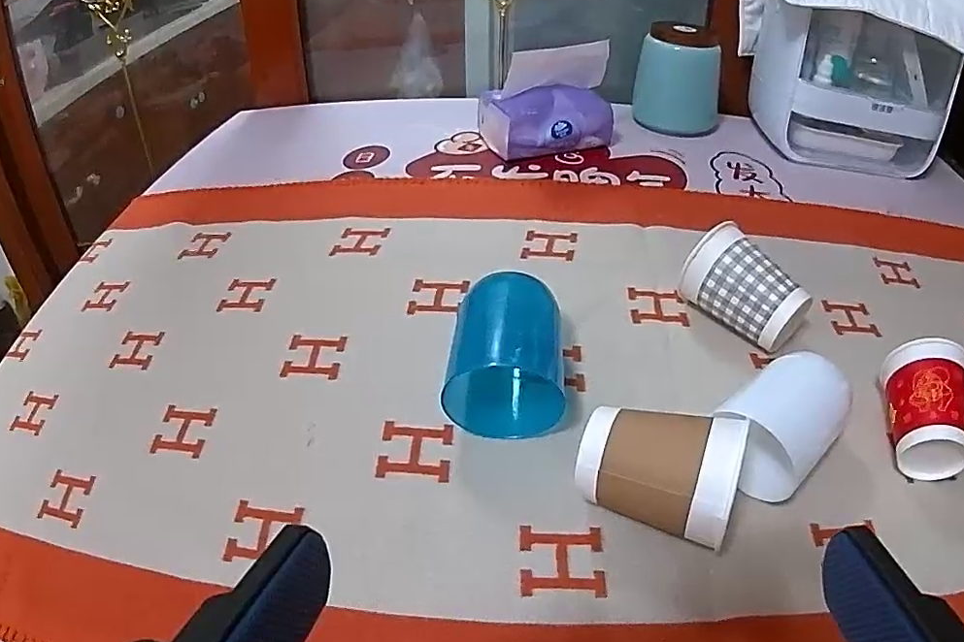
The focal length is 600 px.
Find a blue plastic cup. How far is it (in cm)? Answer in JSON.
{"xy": [506, 351], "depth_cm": 34.2}
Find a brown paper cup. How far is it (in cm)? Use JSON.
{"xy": [662, 469], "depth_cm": 29.5}
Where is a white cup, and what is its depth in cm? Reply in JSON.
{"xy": [797, 400], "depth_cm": 33.4}
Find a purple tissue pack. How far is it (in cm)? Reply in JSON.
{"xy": [544, 119], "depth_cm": 63.0}
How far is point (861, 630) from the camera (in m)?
0.092
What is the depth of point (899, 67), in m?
0.602
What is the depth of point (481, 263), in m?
0.501
